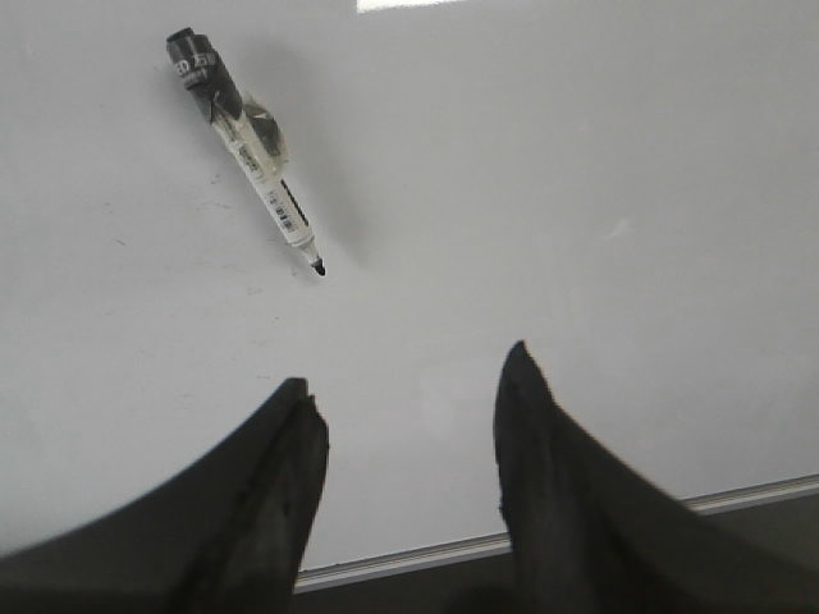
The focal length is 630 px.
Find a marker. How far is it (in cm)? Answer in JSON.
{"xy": [248, 131], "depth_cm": 30.2}
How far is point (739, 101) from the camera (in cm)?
34.7
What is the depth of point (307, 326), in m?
0.368
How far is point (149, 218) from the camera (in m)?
0.336
